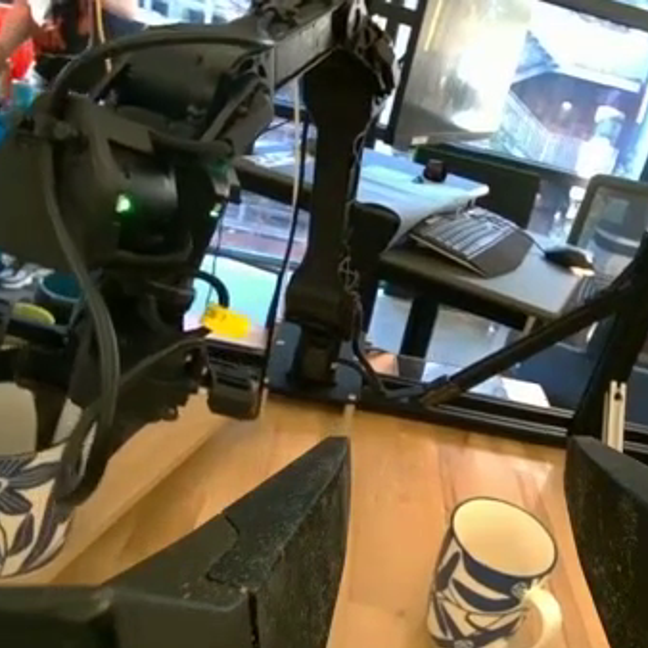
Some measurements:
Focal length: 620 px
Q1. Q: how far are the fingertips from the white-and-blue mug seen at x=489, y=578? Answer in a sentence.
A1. The Euclidean distance from the gripper fingertips to the white-and-blue mug seen at x=489, y=578 is 36.9 centimeters.

